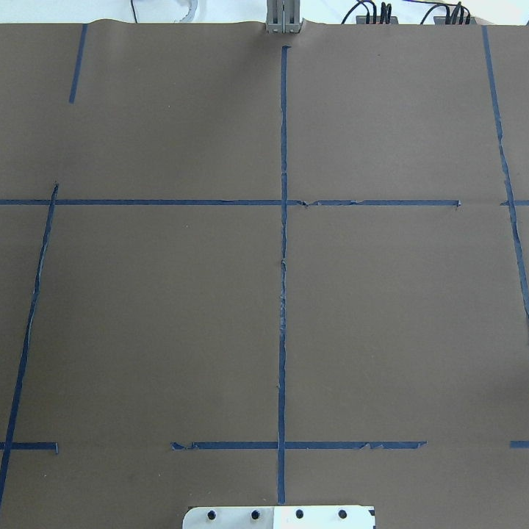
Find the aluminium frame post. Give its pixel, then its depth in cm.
(282, 16), 99.2 cm
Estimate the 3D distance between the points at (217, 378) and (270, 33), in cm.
68.5
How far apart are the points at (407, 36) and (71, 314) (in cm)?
82.5
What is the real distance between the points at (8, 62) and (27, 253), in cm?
41.4
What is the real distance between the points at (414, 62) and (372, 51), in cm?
8.7
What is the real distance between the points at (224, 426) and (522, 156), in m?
0.706
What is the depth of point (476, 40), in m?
1.027
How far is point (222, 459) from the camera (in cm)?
74.7
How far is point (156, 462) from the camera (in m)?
0.742
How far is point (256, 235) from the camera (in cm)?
87.4
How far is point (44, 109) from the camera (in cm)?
96.7
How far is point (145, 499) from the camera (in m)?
0.729
